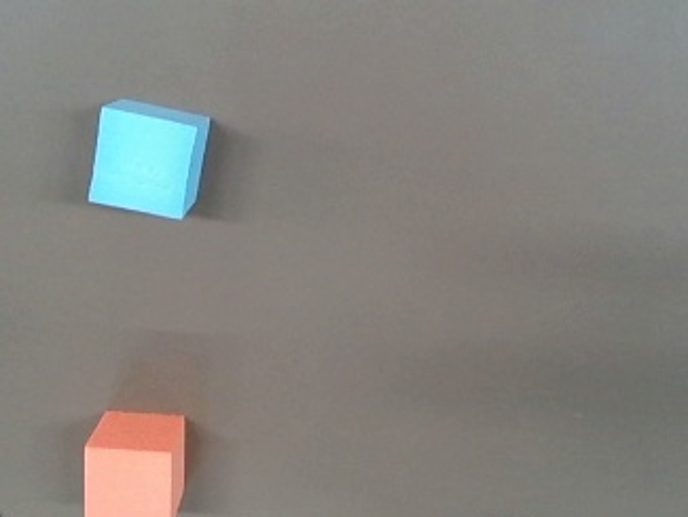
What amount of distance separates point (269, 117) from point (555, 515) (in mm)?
376

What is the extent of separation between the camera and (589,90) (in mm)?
562

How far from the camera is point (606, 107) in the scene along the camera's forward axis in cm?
56.5

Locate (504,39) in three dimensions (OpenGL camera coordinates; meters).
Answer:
(0.107, 0.147, -0.551)

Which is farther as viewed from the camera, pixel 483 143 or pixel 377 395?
pixel 377 395

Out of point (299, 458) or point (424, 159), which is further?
point (299, 458)

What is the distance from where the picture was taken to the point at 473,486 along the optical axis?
637 millimetres

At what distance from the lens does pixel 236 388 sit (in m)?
0.609

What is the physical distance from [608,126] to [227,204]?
10.59 inches

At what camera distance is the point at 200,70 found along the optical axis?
1.800ft

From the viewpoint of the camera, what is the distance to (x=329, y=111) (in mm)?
559

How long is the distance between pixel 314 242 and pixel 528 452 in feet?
0.757

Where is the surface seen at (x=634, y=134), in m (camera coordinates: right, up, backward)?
(0.199, 0.086, -0.571)

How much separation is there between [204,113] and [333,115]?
0.088m

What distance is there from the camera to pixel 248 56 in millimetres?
547

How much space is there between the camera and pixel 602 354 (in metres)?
0.613

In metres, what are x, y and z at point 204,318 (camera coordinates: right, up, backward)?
(-0.102, -0.044, -0.594)

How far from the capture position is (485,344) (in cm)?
60.7

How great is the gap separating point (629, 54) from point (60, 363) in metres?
0.458

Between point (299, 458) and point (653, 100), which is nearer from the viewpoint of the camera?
point (653, 100)

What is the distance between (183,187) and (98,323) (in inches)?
5.75
